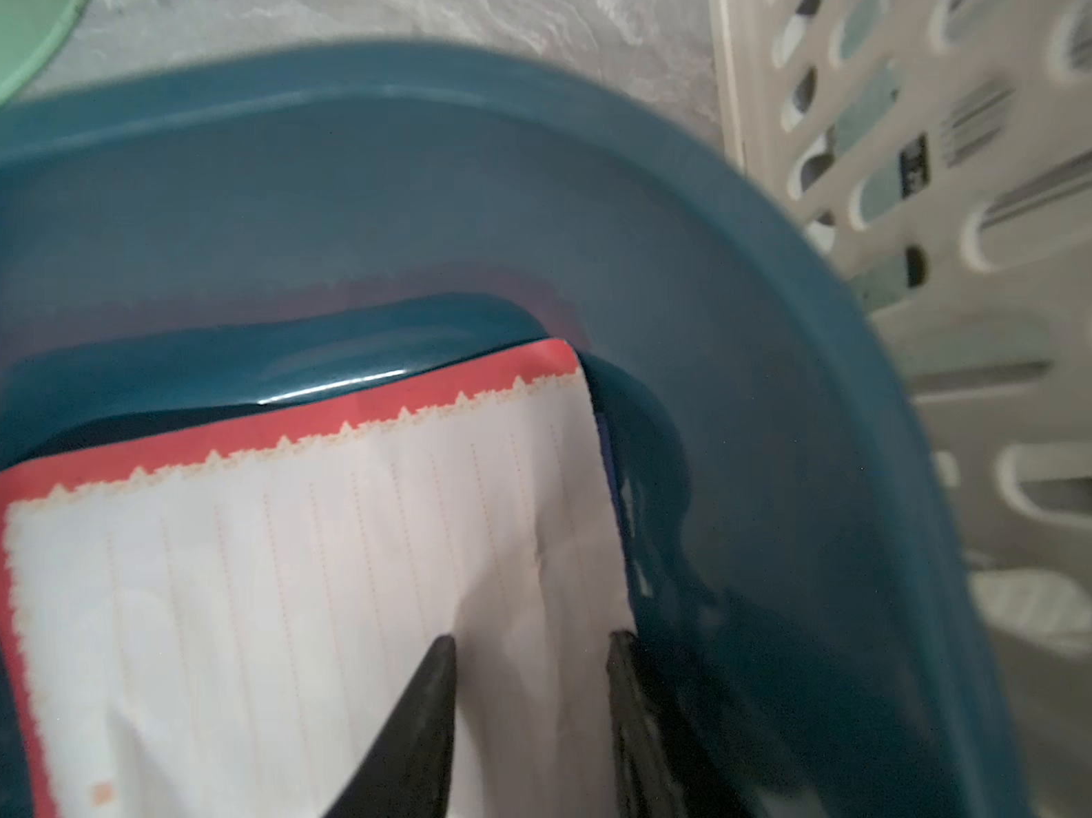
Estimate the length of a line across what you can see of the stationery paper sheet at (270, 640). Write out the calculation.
Real size ≈ 11.8 cm
Edges: (15, 694), (622, 568)
Size in pixels = √((622 - 15)² + (694 - 568)²) = 620 px
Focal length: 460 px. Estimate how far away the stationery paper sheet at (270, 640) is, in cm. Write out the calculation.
Distance = focal length × real size / size in pixels = 460 × 11.8 / 620 = 8.8 cm
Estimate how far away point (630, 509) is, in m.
0.096
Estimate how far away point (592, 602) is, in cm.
9.4
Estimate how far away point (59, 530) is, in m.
0.089
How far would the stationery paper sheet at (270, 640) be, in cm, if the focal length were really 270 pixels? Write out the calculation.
Distance = focal length × real size / size in pixels = 270 × 11.8 / 620 = 5.1 cm
